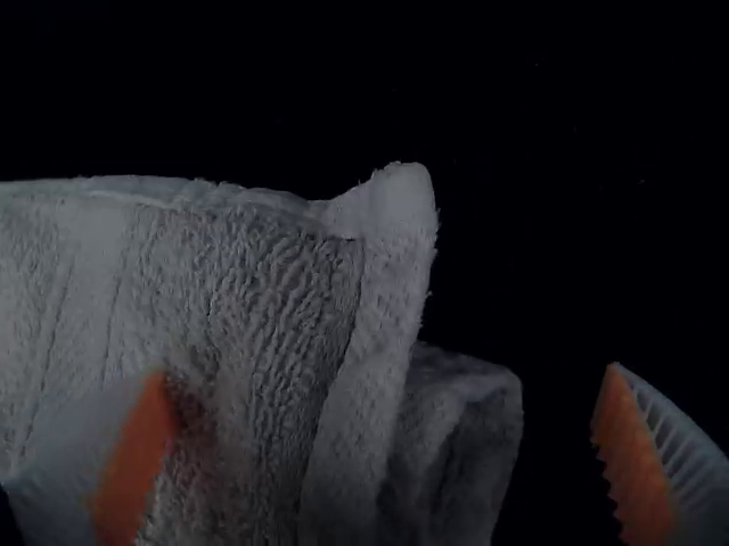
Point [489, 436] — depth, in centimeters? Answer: 11.6 cm
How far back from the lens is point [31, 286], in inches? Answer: 5.5 in
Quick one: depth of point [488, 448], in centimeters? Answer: 11.6 cm
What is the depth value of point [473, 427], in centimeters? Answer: 11.6 cm
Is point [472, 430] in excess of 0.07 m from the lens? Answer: yes
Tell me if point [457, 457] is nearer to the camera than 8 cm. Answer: no
